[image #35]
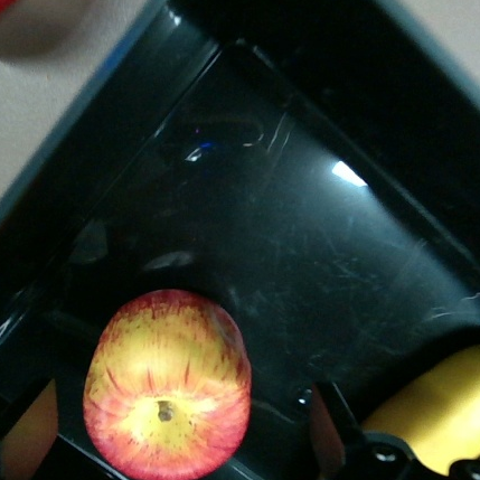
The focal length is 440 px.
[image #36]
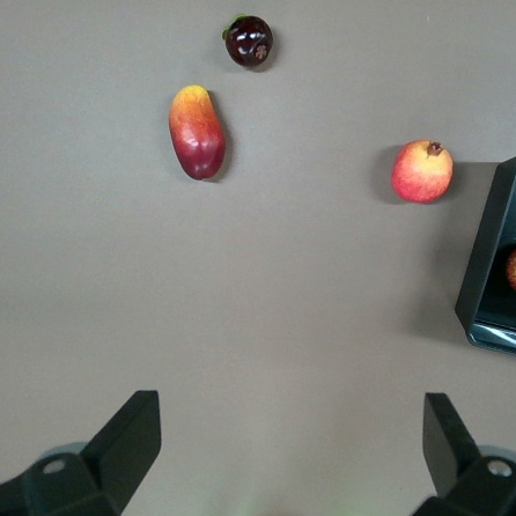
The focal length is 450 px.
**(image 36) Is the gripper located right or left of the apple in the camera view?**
left

